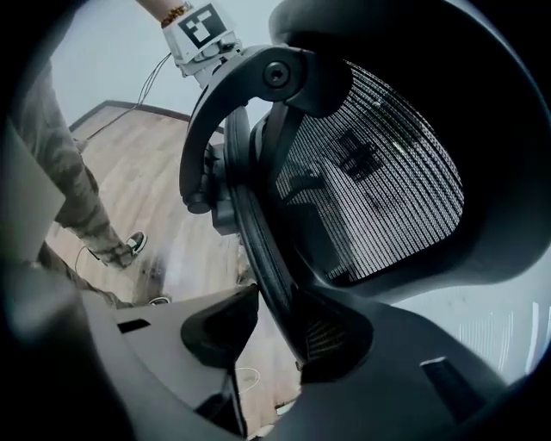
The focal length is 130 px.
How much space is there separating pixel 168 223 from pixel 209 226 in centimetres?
30.2

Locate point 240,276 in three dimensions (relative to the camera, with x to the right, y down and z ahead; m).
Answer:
(-0.266, 0.427, 0.895)

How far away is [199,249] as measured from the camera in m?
0.82

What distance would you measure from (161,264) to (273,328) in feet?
2.96

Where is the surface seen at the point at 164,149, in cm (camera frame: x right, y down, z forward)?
(-110.0, -68.1, 94.1)

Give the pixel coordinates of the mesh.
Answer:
(370,173)

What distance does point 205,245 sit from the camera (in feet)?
2.79

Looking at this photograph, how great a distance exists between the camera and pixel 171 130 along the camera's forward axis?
3.512 ft

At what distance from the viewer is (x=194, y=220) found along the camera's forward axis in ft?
2.88

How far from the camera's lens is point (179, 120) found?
3.916 ft

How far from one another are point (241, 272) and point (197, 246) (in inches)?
14.50

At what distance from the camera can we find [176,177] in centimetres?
91.9

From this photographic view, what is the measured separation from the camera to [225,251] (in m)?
0.92

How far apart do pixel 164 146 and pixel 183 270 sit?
3.924 feet

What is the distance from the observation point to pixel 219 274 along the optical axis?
823 millimetres
